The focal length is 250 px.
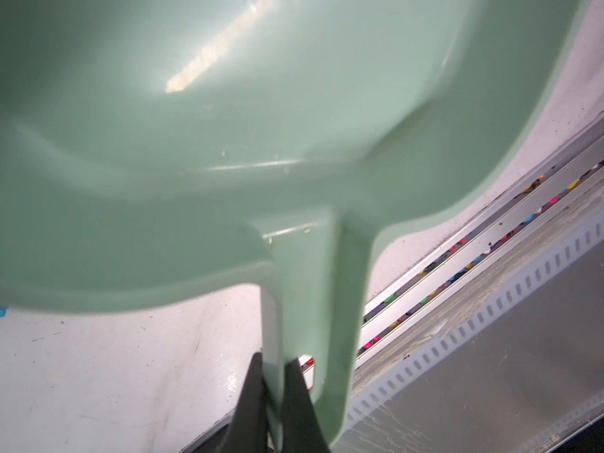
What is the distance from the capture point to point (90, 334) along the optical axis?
15.1 centimetres

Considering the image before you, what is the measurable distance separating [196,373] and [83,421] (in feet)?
0.292

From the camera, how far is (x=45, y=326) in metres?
0.140

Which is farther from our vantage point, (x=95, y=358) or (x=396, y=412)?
(x=396, y=412)

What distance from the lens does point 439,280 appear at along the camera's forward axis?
24.0 centimetres

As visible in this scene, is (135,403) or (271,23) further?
(135,403)

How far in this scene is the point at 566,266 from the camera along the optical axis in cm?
28.4

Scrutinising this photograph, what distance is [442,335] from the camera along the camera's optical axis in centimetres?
26.6

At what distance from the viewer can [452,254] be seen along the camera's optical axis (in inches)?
9.19

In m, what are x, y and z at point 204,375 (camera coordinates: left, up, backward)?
(0.077, -0.109, -0.194)

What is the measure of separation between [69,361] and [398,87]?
0.233 meters

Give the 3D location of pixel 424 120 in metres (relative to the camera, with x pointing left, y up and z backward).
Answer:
(-0.037, 0.031, -0.083)

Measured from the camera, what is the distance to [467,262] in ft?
0.794

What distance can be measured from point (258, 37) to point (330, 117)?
27mm

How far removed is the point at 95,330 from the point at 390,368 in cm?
25.5

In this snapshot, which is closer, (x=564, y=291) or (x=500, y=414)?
(x=564, y=291)

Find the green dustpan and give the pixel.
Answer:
(194, 157)

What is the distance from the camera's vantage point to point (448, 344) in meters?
0.279
